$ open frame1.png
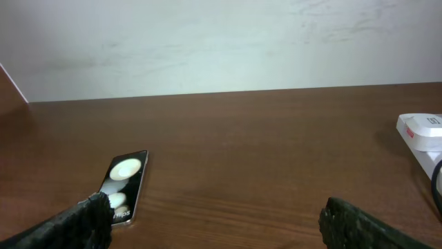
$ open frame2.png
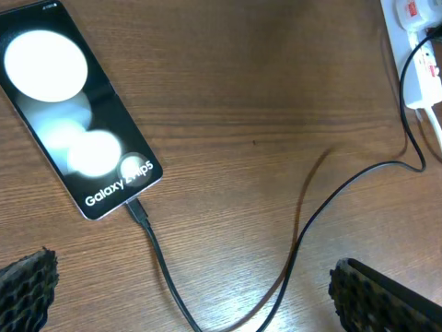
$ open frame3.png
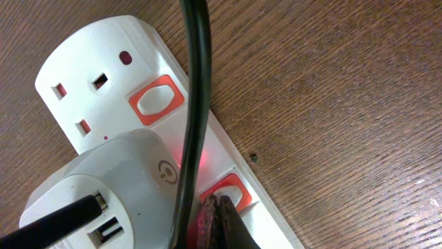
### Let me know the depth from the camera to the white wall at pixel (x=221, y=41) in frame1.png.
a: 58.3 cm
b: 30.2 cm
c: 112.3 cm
a

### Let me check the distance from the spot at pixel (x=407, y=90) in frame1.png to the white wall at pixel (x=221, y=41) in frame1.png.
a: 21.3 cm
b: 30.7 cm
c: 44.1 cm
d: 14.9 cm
c

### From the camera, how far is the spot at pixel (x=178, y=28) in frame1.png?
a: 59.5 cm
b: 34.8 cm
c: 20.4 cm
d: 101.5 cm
a

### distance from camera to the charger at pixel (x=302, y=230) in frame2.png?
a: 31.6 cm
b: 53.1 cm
a

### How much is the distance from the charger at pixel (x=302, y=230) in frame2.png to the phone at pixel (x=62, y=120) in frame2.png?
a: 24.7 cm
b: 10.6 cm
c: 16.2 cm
a

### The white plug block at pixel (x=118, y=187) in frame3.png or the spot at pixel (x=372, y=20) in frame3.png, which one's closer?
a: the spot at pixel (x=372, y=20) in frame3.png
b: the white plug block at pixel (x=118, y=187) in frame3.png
b

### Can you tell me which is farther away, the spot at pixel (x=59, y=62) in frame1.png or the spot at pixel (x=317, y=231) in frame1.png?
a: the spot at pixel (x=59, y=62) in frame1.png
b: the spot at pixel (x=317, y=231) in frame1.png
a

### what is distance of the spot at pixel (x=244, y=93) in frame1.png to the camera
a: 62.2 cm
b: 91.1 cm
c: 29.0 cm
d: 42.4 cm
a

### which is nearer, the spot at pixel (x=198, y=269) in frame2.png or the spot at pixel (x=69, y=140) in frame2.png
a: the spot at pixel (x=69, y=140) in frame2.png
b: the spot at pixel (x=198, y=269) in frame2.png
a

